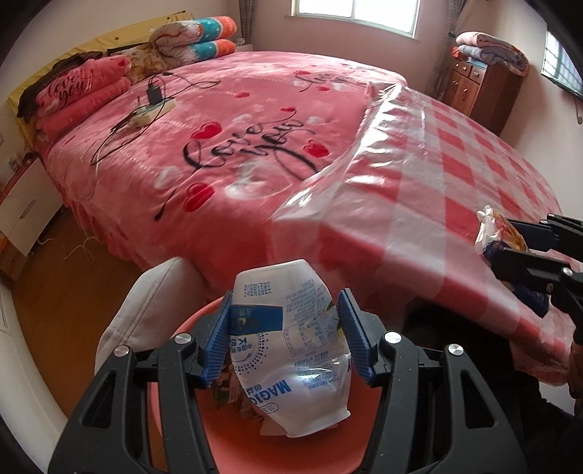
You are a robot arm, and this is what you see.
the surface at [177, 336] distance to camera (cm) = 7.3
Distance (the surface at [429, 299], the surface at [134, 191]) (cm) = 47.8
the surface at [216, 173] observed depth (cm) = 34.5
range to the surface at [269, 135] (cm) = 43.2
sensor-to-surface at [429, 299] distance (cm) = 15.1
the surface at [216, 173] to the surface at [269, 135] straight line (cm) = 16.0
